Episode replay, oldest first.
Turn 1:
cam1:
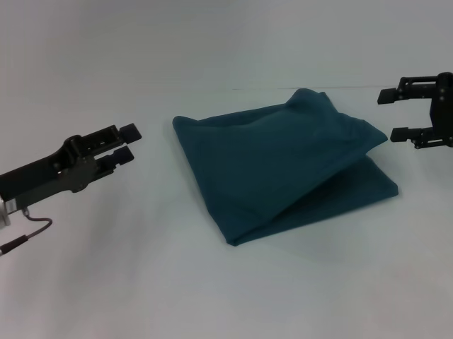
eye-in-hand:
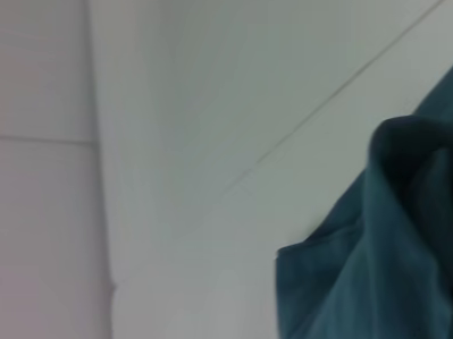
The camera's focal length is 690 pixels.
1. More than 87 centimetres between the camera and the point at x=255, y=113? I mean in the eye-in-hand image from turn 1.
no
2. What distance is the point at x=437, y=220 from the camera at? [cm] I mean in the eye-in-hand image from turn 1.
29.4
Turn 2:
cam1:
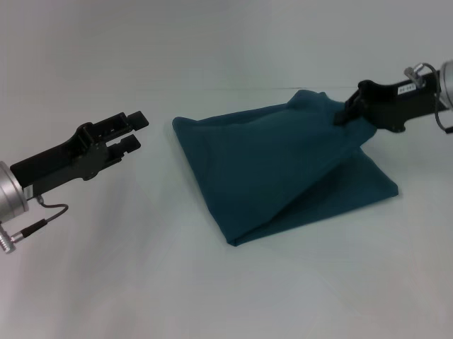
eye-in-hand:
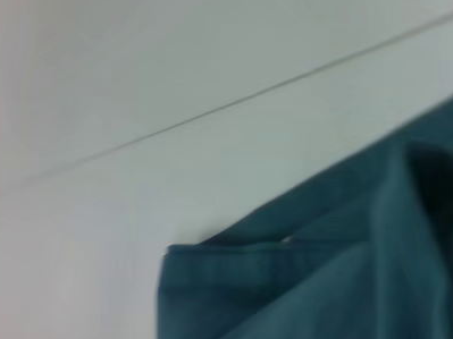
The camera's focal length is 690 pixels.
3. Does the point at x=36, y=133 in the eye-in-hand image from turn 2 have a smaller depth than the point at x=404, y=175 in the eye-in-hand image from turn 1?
no
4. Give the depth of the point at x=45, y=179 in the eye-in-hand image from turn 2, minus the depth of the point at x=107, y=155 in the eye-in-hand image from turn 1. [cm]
-41.1
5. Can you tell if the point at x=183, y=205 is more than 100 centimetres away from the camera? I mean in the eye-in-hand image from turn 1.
no
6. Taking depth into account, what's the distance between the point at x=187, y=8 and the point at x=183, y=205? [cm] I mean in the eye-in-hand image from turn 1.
22.4
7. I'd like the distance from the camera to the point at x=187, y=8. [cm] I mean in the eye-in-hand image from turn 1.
77.8
